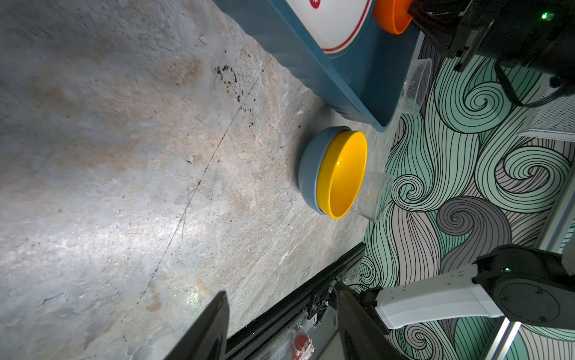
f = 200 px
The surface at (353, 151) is 4.9 centimetres above the table.
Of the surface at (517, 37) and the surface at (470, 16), the surface at (470, 16) is lower.
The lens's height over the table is 15.7 centimetres.
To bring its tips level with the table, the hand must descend 11.6 centimetres.
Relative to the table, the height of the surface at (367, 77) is 1.7 centimetres.
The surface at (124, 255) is 0.0 centimetres above the table.
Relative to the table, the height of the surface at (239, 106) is 0.0 centimetres.
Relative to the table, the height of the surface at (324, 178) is 5.2 centimetres.
